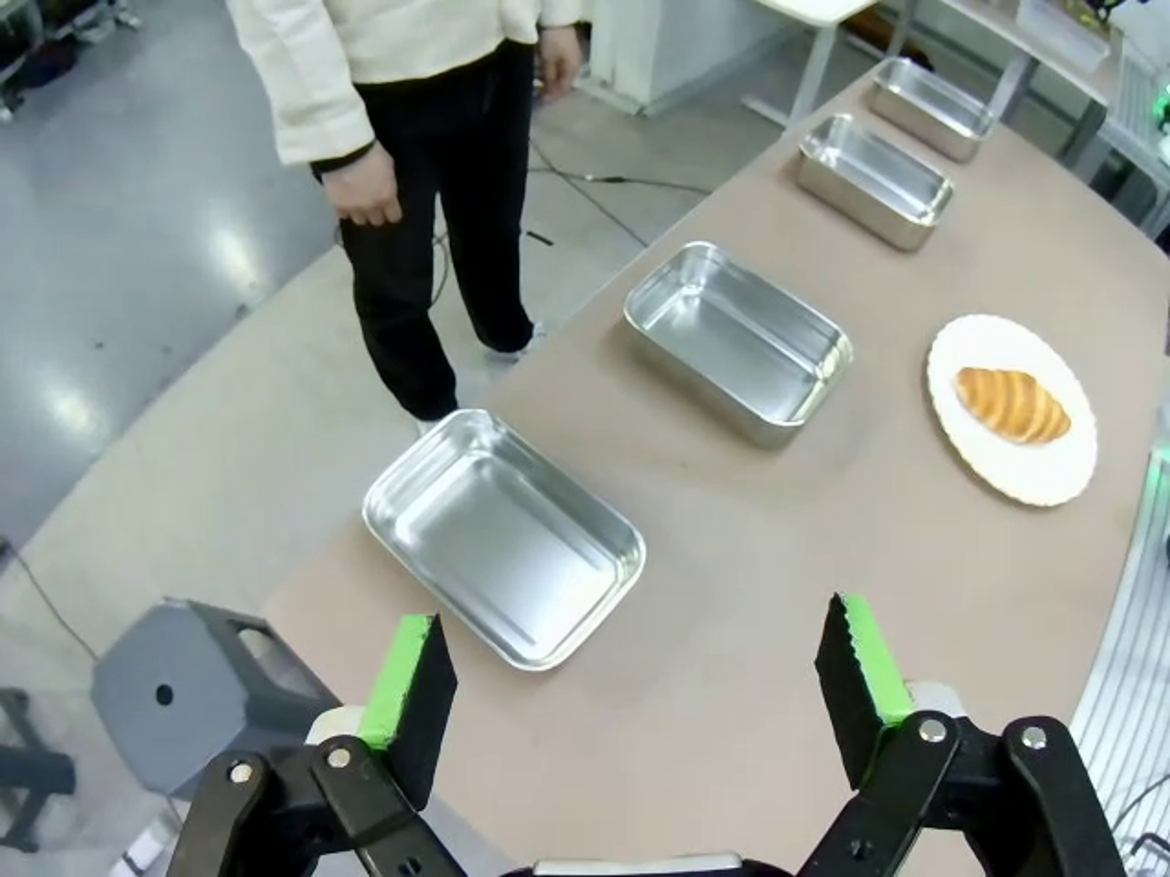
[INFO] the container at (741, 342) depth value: 60.1cm.
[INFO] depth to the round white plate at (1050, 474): 54.3cm.
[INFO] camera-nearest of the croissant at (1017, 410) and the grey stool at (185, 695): The croissant.
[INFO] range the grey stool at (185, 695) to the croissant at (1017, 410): 113.7cm.
